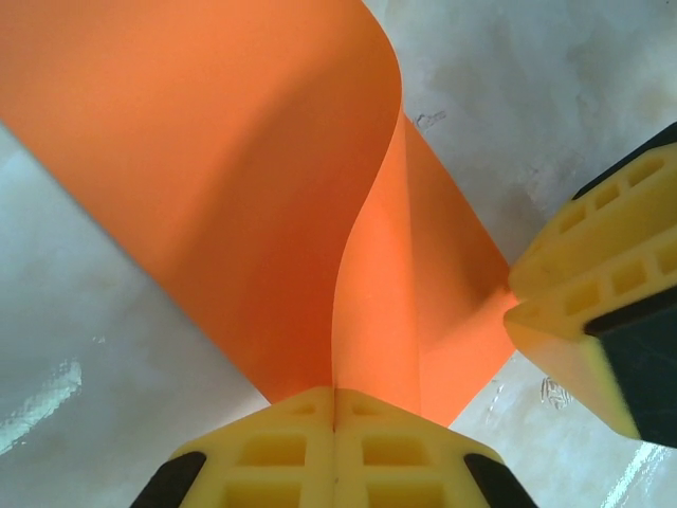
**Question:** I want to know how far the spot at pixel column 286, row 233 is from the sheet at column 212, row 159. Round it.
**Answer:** Roughly 3 cm

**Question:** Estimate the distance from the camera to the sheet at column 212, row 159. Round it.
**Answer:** Roughly 12 cm

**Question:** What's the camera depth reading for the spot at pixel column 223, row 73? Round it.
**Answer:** Roughly 12 cm

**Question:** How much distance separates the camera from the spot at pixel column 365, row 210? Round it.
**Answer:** Roughly 14 cm

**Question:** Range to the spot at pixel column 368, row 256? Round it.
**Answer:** Roughly 14 cm

